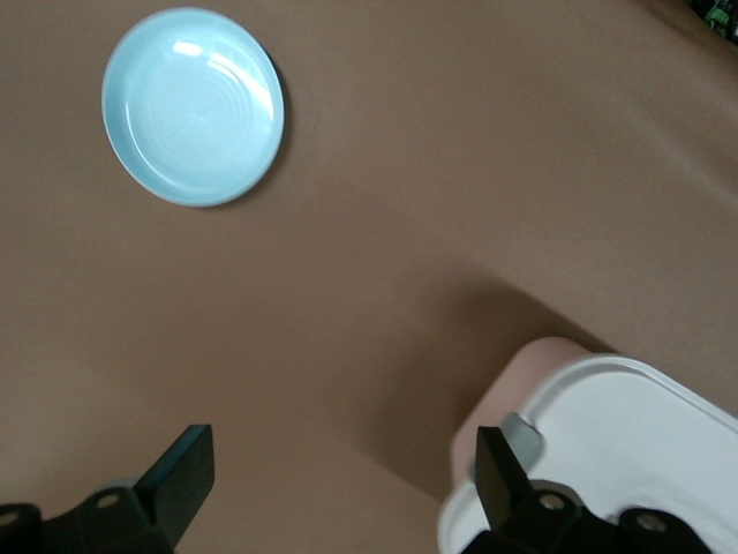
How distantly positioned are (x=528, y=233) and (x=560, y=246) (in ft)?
0.120

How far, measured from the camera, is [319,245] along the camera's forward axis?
479mm

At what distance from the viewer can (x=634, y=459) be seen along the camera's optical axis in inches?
13.38

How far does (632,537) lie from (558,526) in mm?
14

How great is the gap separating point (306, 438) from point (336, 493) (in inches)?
3.12

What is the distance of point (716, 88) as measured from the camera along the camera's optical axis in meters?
0.427

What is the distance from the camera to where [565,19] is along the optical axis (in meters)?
0.425

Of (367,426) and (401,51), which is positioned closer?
(401,51)

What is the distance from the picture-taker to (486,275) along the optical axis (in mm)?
475

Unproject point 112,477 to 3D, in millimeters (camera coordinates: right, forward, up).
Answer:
(-321, 546, -241)

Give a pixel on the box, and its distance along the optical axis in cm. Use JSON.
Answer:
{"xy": [623, 428], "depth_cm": 33.5}

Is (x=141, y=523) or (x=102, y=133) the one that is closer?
(x=141, y=523)

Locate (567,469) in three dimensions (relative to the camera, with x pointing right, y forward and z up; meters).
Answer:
(0.151, 0.344, -0.145)

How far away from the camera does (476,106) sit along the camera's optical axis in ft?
1.458

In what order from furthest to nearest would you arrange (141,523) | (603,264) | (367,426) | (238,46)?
(367,426), (603,264), (238,46), (141,523)

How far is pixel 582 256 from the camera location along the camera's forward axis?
465 millimetres

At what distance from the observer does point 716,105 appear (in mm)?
429

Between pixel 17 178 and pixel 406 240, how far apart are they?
42.9 cm

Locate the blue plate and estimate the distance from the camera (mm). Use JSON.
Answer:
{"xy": [193, 106], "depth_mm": 454}
